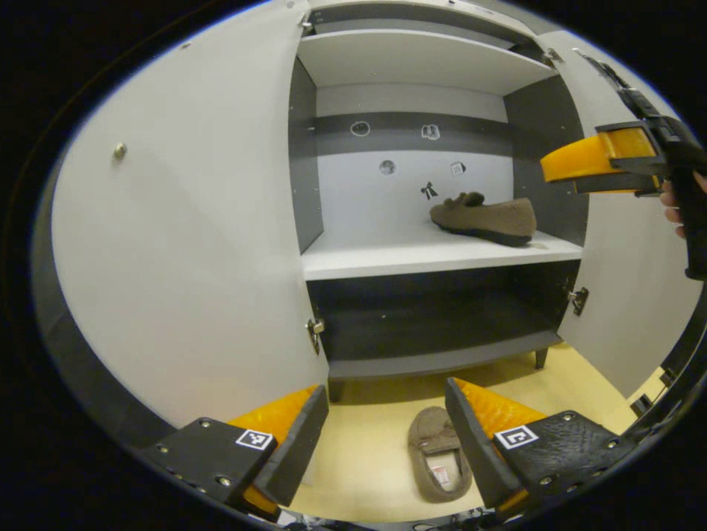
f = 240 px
Question: Who is nearer to the camera, the point at (x=342, y=183) or the point at (x=418, y=357)?
Answer: Between the point at (x=418, y=357) and the point at (x=342, y=183), the nearer to the camera turns out to be the point at (x=418, y=357).

Question: Not the pixel distance, the real one: how far is the point at (x=508, y=165) from the point at (x=418, y=357)?
Answer: The estimated distance from the point at (x=418, y=357) to the point at (x=508, y=165) is 49.4 cm.

Question: What's the range from the camera to the point at (x=309, y=241)?
Answer: The range from the camera to the point at (x=309, y=241) is 37.7 cm.

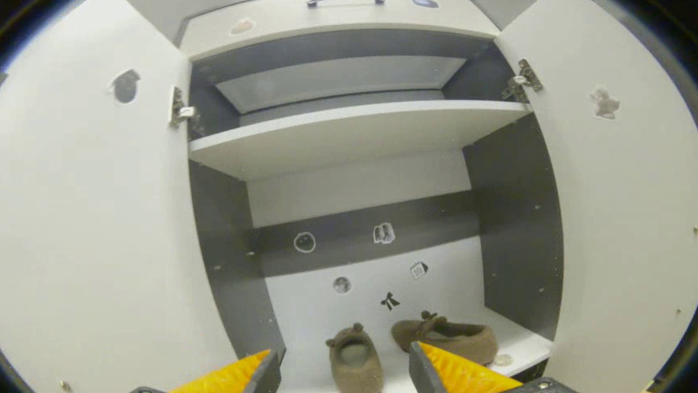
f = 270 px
Question: Who is nearer to the camera, the point at (x=247, y=56) or the point at (x=503, y=301)?
Answer: Between the point at (x=503, y=301) and the point at (x=247, y=56), the nearer to the camera turns out to be the point at (x=247, y=56).

Question: Not the pixel distance, the real one: how far is the point at (x=247, y=56) from the point at (x=255, y=267)?
Answer: The estimated distance from the point at (x=255, y=267) to the point at (x=247, y=56) is 44.1 cm.

Question: What's the range from the camera to the point at (x=357, y=314)?
Answer: The range from the camera to the point at (x=357, y=314) is 52.4 cm.

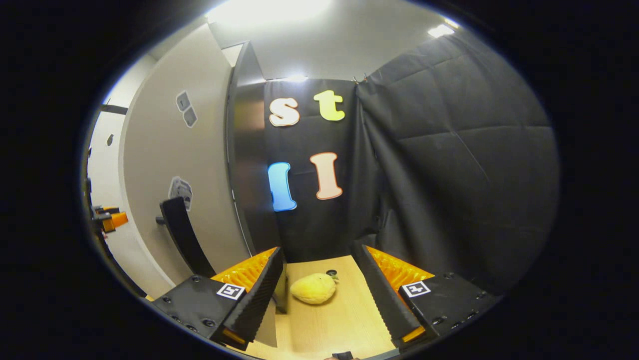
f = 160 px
Question: Who is nearer to the camera, the yellow soft toy at pixel (x=313, y=288) or the dark panel at pixel (x=249, y=165)?
Answer: Between the dark panel at pixel (x=249, y=165) and the yellow soft toy at pixel (x=313, y=288), the nearer to the camera turns out to be the dark panel.

Question: Not the pixel distance, the real one: how far is the dark panel at pixel (x=249, y=165) from the point at (x=416, y=104)?
Answer: The estimated distance from the point at (x=416, y=104) to the dark panel at pixel (x=249, y=165) is 68.3 cm.

Question: What's the range from the camera to the point at (x=444, y=175)?
Answer: The range from the camera to the point at (x=444, y=175) is 45.1 cm.

